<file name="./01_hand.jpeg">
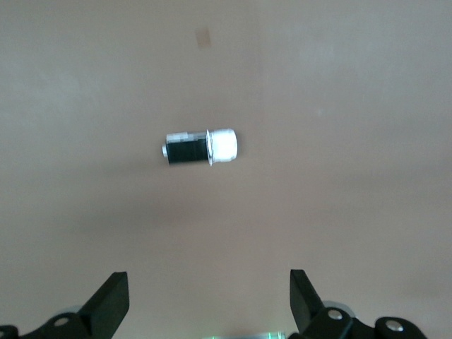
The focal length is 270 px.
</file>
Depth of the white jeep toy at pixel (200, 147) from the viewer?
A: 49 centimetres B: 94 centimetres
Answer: A
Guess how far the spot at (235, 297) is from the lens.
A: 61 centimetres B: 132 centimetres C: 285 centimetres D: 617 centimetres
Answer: A
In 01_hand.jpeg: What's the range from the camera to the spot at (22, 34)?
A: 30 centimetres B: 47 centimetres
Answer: B
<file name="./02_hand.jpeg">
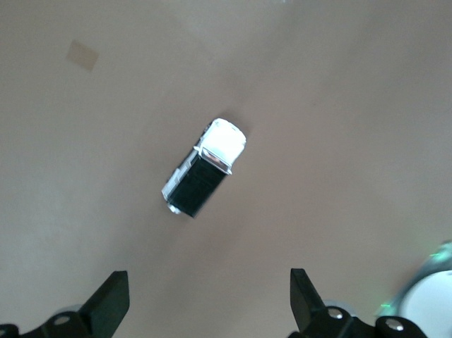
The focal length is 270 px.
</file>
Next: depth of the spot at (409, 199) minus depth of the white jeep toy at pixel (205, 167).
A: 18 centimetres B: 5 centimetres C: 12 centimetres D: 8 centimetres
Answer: C
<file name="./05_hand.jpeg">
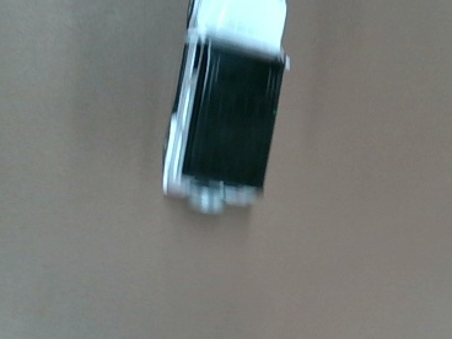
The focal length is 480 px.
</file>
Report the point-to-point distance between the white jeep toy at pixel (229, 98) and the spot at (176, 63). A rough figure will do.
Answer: 6 centimetres.
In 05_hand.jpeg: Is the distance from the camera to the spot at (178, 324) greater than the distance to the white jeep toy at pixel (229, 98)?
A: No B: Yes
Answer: B
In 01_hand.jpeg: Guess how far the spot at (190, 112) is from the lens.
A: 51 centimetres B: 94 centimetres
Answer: A
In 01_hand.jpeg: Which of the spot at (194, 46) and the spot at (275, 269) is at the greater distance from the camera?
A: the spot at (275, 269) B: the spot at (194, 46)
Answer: A
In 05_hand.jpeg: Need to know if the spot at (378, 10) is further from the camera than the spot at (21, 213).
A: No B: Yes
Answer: B
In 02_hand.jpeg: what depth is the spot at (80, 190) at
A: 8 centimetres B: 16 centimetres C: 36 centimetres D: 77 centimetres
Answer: C
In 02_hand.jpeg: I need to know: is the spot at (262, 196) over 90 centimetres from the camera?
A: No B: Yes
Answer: A
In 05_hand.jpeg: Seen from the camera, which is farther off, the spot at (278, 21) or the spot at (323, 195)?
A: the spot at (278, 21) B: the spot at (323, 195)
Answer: B
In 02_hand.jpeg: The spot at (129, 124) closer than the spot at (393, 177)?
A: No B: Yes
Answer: B
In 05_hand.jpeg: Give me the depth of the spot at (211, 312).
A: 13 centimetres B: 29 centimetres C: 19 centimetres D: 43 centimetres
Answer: B
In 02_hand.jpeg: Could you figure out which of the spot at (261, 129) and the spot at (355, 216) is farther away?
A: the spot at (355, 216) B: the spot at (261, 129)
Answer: A
